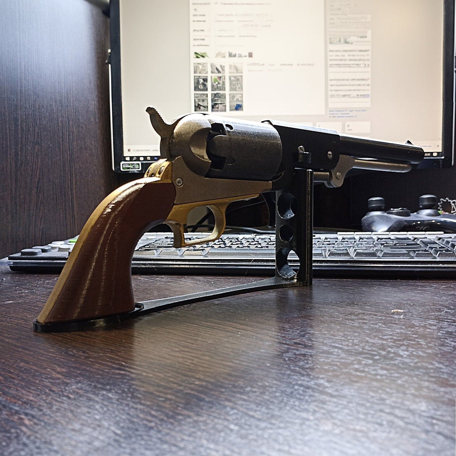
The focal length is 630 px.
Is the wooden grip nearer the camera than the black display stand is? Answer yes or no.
yes
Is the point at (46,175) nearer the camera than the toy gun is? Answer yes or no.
no
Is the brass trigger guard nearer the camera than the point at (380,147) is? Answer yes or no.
yes
